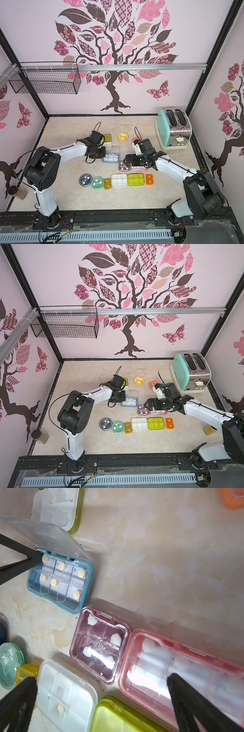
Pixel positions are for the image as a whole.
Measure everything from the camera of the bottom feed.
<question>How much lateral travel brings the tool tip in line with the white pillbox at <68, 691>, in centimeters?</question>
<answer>4.6 cm to the left.</answer>
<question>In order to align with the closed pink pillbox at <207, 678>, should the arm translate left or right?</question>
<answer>Right.</answer>
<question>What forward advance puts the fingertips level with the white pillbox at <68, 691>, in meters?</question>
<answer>Approx. 0.051 m.</answer>
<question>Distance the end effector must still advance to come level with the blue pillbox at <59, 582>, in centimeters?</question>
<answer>Approx. 13.3 cm.</answer>
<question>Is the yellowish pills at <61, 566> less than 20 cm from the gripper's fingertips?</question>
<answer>Yes.</answer>
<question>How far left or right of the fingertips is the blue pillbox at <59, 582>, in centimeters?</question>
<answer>6.6 cm to the left.</answer>
